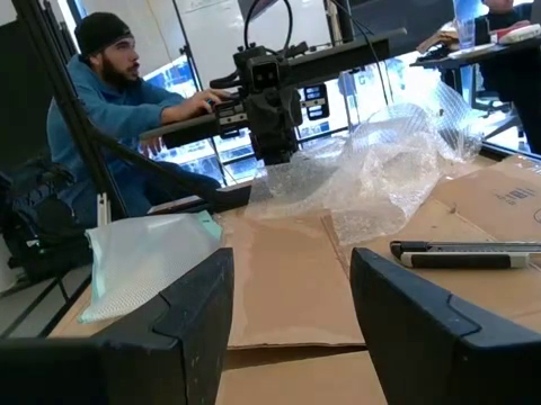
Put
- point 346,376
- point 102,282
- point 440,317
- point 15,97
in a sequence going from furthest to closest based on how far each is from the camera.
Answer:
point 15,97 → point 102,282 → point 346,376 → point 440,317

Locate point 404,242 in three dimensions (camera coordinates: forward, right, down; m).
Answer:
(0.416, 0.152, 0.045)

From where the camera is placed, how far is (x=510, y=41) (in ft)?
7.949

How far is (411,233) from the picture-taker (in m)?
0.465

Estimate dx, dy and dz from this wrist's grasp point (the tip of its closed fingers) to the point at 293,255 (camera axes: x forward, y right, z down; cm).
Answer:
(37.9, 2.2, 5.3)

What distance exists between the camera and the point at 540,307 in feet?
0.958

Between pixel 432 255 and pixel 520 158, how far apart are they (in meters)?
0.320

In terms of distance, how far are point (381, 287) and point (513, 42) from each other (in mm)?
3003

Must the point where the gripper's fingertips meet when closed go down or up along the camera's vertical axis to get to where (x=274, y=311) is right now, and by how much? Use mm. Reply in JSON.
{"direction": "down", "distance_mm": 99}

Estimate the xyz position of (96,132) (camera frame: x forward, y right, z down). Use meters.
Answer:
(0.729, -0.354, -0.143)

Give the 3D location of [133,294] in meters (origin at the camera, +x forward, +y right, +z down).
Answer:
(0.486, -0.185, 0.124)

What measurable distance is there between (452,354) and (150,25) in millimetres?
3624

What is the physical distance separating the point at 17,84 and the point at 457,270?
3339 millimetres

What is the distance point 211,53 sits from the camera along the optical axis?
127.69 inches

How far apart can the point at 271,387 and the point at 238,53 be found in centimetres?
51.7

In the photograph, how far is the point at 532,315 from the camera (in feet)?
0.936

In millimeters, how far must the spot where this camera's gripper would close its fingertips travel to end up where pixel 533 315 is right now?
273

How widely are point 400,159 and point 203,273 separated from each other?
59.7 centimetres

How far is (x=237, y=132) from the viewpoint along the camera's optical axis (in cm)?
60.6

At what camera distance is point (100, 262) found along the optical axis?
1.910ft

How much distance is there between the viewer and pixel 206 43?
3.217 metres

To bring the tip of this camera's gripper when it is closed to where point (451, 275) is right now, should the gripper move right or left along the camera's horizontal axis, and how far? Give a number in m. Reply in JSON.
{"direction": "right", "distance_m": 0.170}

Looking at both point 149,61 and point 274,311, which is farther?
point 149,61

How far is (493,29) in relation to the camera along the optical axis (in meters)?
2.605

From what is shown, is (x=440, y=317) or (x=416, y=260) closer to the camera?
(x=440, y=317)

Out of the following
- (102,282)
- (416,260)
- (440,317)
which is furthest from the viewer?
(102,282)

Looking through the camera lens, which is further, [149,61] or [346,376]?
[149,61]
